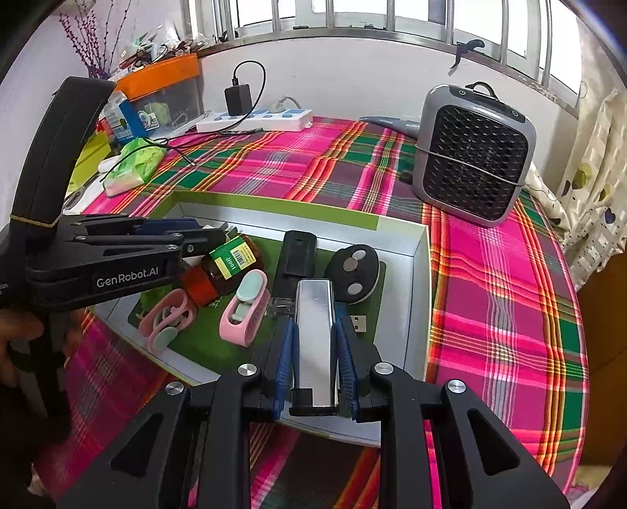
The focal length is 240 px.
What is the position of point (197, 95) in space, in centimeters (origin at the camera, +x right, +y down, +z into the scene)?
(-34.4, -50.6, 53.6)

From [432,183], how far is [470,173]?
1.62 inches

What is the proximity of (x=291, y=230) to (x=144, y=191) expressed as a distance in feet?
0.908

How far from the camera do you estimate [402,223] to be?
0.540 feet

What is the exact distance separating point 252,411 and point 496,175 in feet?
0.808

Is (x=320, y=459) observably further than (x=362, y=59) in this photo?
No

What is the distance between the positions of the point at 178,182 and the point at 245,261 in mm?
227

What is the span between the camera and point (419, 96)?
42.1 cm

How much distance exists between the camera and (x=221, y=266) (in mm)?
154

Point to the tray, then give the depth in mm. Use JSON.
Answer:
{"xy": [419, 296], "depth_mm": 145}

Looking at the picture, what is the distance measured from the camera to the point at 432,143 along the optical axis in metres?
0.182

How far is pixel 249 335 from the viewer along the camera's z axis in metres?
0.137

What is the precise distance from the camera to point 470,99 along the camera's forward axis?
135 mm

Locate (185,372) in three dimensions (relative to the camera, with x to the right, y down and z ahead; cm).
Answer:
(-8.4, 7.2, 13.2)

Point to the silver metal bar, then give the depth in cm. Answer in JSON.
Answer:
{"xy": [316, 336], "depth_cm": 11.2}

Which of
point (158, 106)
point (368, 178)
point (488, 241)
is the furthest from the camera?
point (158, 106)

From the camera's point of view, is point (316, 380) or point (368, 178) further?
point (368, 178)

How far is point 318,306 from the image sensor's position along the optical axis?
0.125 m

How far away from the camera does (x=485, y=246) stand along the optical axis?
0.644ft
